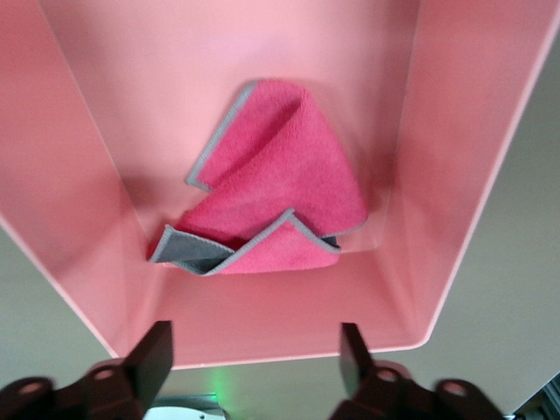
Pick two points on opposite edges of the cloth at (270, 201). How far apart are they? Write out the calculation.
Real size ≈ 14.0 cm
Endpoints: (198, 158), (336, 240)
Size in the image = √((336 - 198)² + (240 - 158)²) = 161 px
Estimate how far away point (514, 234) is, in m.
0.34
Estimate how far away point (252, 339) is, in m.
0.28
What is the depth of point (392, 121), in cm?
24.8
